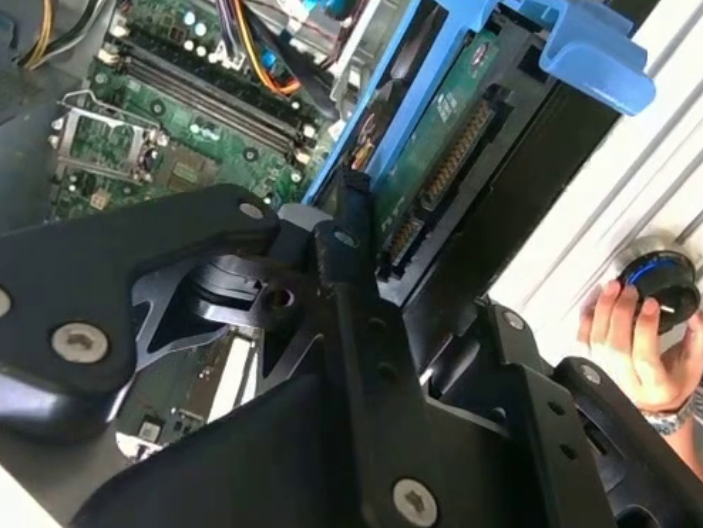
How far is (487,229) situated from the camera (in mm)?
121

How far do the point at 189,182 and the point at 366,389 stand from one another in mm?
399

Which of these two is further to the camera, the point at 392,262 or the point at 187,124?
the point at 187,124

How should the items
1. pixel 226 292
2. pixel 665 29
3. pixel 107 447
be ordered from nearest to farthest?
pixel 107 447 → pixel 226 292 → pixel 665 29

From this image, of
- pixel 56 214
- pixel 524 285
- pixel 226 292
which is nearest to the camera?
pixel 226 292

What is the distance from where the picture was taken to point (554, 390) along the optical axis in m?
0.098

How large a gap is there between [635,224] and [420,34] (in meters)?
0.373

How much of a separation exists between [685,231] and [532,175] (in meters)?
0.437

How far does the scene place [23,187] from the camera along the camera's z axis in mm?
402

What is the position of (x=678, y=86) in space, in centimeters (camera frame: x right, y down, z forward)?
(24.6, -13.4, 41.6)

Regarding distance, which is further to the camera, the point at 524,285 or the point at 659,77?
the point at 524,285

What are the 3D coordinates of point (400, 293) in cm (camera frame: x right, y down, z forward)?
(1.1, 0.7, 13.0)

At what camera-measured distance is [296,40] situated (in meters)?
0.348

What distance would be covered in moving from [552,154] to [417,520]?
7.9 centimetres

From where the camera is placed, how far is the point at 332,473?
0.228ft

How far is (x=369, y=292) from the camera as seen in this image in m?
0.101

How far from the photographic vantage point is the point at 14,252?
75 millimetres

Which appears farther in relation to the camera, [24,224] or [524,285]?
[524,285]

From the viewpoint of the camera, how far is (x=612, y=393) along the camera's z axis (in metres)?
0.113

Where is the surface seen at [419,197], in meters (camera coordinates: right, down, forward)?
(0.015, -0.015, 0.124)

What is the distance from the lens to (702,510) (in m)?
0.088

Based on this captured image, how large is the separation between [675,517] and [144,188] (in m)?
0.432

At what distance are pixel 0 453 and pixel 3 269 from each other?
23mm
